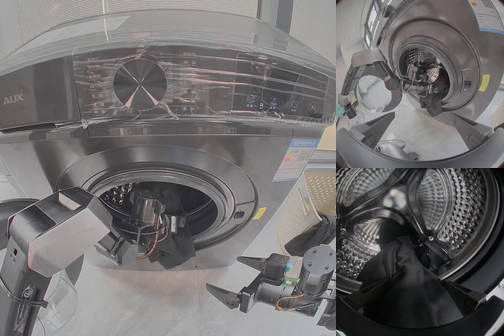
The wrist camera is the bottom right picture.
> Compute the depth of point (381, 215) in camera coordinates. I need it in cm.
Close to 15.0 centimetres.
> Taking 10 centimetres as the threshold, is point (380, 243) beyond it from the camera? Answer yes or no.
yes
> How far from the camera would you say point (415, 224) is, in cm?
About 23.0 centimetres from the camera.
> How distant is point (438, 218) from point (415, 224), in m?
Straight line: 0.136 metres.
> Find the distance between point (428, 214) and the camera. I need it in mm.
I'd say 229 millimetres.
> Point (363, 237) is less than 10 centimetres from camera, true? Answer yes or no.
no
